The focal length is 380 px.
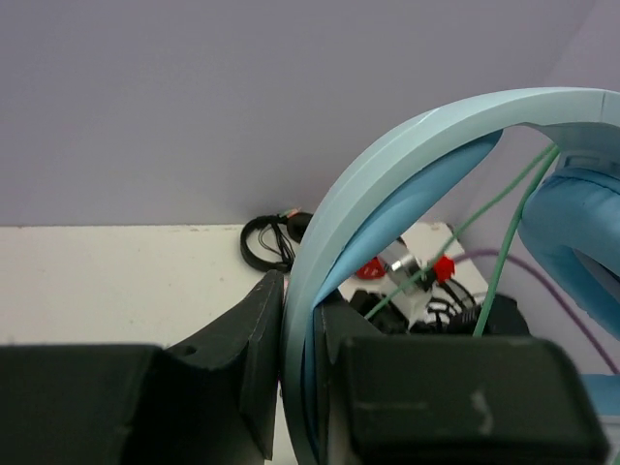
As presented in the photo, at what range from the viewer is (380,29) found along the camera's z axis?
0.645 m

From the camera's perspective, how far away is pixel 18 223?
0.726 meters

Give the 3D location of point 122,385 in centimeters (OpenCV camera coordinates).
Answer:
(-1.6, 1.3, 3.2)

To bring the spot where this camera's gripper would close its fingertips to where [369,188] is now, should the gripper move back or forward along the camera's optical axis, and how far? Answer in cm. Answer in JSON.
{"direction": "back", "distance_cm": 5.2}

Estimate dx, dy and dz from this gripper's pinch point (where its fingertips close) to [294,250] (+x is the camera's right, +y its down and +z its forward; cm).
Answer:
(-3.4, 1.2, 66.9)

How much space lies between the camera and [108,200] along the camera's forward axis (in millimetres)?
741

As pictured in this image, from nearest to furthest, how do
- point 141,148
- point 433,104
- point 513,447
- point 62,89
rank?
point 513,447 → point 62,89 → point 141,148 → point 433,104

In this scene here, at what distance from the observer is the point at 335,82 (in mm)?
692

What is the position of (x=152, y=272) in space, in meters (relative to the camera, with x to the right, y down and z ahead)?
(-0.307, 0.068, 0.723)

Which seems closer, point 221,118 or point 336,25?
point 336,25

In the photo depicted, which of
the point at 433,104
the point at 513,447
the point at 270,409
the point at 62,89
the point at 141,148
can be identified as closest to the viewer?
the point at 513,447

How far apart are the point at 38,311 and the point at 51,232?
0.188 m

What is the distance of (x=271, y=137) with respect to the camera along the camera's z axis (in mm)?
737

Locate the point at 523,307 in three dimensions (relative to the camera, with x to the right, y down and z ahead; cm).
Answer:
(48.9, 16.3, 87.1)

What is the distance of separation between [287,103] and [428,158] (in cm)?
64.2

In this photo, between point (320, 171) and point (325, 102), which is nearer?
point (325, 102)

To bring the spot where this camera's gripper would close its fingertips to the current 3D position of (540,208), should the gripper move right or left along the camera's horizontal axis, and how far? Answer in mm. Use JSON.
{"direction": "right", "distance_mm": 97}

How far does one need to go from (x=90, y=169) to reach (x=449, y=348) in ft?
2.584

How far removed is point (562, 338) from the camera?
0.785 meters

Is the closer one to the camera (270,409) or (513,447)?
(513,447)

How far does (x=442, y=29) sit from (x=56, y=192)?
76.9 cm

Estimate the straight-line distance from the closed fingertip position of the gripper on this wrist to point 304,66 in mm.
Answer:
596

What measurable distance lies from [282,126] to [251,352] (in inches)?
27.32

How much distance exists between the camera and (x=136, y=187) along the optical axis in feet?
2.418

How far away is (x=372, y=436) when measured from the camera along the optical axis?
30mm

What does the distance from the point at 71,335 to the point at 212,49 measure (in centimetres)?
51.1

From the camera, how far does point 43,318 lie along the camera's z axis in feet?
2.005
